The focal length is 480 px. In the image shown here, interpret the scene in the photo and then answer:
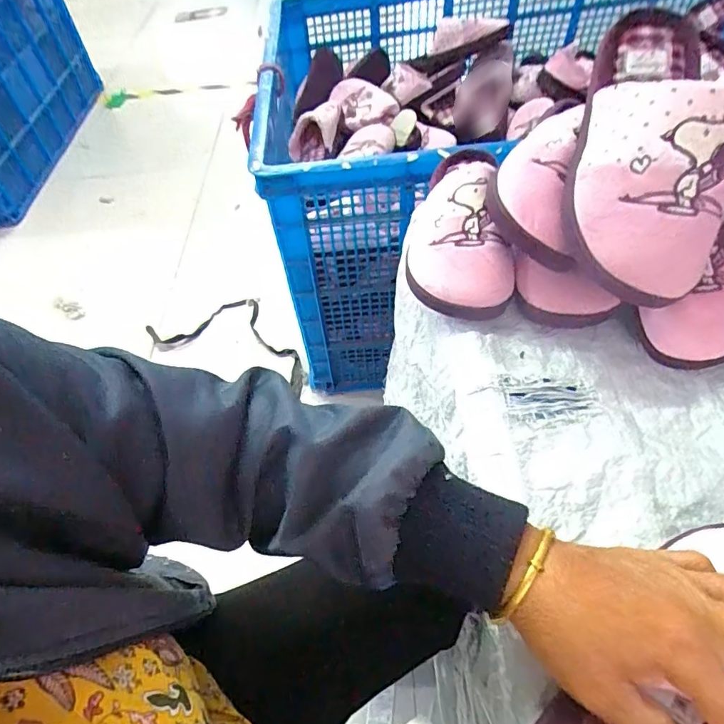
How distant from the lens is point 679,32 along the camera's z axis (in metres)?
0.42

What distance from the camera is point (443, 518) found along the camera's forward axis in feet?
0.92

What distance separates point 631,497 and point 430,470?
0.18 metres

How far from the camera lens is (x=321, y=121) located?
97.6 cm

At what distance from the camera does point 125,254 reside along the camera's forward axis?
1502 millimetres

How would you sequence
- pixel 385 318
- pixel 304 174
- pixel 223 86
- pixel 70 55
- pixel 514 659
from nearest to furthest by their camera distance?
pixel 514 659
pixel 304 174
pixel 385 318
pixel 70 55
pixel 223 86

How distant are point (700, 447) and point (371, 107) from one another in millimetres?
843

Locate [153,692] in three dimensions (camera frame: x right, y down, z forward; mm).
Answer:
(-97, 154, 206)

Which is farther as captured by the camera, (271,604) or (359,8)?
(359,8)

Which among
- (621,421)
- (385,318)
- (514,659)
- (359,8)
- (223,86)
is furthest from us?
(223,86)

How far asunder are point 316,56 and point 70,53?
3.306 ft

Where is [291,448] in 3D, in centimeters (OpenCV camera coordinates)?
(-4.2, 5.1, 27.2)

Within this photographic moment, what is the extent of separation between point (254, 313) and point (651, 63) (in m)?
0.95

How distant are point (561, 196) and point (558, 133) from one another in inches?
2.35

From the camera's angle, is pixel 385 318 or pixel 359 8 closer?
pixel 385 318

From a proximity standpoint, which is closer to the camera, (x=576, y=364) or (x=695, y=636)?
(x=695, y=636)

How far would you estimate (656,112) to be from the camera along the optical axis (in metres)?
0.36

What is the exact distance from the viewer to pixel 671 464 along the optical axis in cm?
37.1

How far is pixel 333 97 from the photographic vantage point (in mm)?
1032

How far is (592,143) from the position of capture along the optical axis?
39.6 centimetres

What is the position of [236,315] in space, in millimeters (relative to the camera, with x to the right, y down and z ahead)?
(-329, -116, 1232)

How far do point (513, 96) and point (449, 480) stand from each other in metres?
1.08

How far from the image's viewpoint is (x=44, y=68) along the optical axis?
1.57 metres
